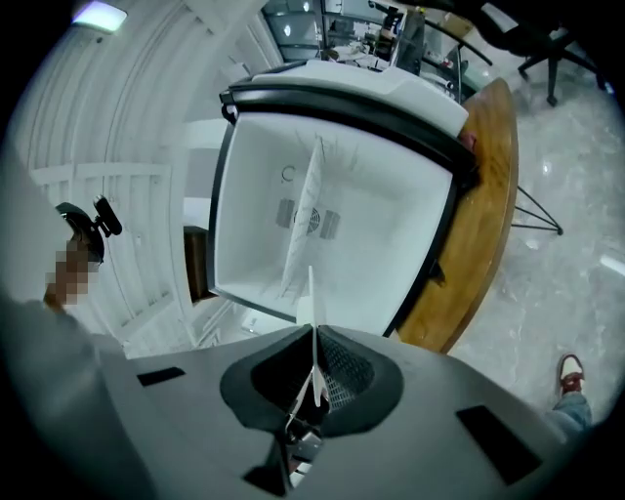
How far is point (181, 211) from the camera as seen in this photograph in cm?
25.0

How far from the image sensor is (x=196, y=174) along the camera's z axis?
256mm

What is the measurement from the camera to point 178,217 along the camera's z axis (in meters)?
0.25

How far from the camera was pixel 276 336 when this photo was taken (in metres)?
0.08

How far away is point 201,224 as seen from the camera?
0.32 meters

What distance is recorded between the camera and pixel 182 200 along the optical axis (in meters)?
0.24

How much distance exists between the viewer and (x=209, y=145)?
0.826ft

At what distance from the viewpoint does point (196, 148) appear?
8.92 inches

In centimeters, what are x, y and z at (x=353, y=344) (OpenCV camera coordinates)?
(2.2, 4.9, 7.2)

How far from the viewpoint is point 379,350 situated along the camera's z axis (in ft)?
0.21

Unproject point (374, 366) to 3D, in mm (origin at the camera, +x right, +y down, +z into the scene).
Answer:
(28, 50, 53)
